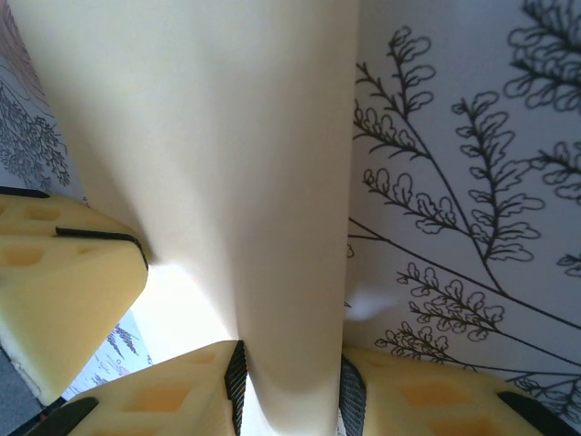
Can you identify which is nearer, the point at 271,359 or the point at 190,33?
the point at 190,33

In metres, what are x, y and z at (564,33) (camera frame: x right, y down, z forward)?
(0.030, -0.021, 0.039)

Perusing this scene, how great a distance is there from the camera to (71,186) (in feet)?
0.378

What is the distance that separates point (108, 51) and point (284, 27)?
0.147 feet

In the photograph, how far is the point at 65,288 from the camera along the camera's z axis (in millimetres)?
84

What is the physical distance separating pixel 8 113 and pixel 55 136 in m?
0.022

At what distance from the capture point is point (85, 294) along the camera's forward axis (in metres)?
0.089

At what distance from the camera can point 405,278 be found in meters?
0.067

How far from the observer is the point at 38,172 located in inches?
4.79

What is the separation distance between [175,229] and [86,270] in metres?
0.024

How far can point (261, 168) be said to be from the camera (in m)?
0.069

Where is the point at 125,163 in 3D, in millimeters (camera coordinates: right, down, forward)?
(-43, -14, 94)

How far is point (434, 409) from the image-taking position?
6.0 centimetres

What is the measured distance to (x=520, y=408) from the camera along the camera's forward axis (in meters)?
0.058

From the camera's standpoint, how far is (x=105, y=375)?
0.214 metres

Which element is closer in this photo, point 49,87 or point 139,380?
point 139,380

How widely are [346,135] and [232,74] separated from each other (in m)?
0.023

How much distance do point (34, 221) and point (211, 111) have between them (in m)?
0.068

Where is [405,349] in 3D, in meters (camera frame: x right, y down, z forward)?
(0.025, 0.028, 0.076)

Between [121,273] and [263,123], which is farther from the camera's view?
[121,273]

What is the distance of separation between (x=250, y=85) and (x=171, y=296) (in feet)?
0.261
